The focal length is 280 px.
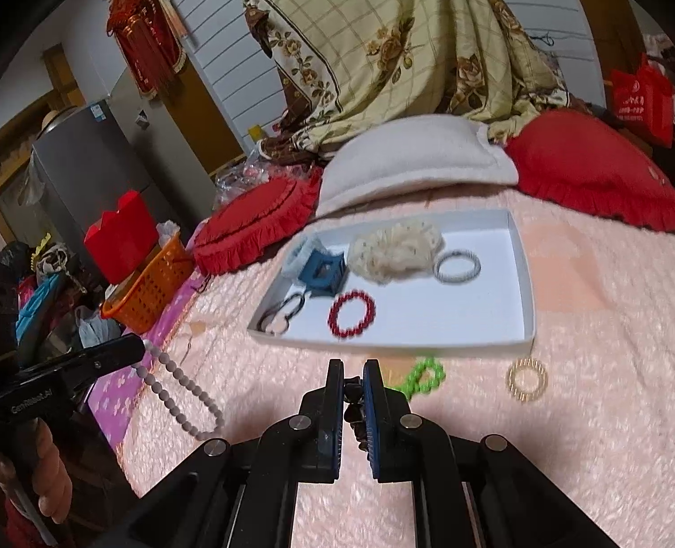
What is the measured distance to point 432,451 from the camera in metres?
0.061

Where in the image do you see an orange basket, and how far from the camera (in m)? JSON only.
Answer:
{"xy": [143, 289], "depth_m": 0.568}

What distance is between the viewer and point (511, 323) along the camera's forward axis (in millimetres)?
230

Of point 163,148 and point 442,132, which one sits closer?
point 442,132

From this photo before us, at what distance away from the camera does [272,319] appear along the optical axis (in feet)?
1.247

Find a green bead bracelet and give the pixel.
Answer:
(423, 377)

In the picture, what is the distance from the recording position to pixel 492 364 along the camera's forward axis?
211 millimetres

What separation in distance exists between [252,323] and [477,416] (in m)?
0.295

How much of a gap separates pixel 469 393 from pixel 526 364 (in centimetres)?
6.0

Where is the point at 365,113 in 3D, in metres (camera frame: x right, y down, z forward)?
(0.094, -0.575, 0.861)

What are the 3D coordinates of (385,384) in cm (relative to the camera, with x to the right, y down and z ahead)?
(4.6, 10.5, 24.6)

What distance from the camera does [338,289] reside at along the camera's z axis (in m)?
0.374

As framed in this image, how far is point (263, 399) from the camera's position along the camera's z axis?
290 millimetres

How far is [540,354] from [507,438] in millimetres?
84

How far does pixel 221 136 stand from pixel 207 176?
31.7 centimetres

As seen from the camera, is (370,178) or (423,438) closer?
(423,438)

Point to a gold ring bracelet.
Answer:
(527, 378)

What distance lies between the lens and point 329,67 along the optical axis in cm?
84.4

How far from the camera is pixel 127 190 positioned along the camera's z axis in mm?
1143
